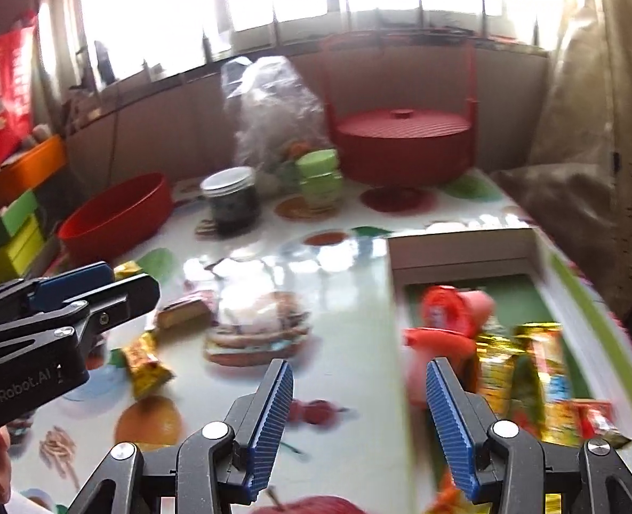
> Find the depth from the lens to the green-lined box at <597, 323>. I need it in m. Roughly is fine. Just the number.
0.16
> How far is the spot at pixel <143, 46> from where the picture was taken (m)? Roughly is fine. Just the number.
0.52
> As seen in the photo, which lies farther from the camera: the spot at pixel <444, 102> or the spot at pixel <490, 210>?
spot at pixel <444, 102>
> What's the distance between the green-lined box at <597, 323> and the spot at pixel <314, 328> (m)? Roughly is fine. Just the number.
0.22
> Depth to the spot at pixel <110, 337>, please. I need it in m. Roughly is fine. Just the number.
0.29
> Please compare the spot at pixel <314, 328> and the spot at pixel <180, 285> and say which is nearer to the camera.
spot at pixel <314, 328>
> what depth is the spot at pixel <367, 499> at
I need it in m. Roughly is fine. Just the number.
0.14
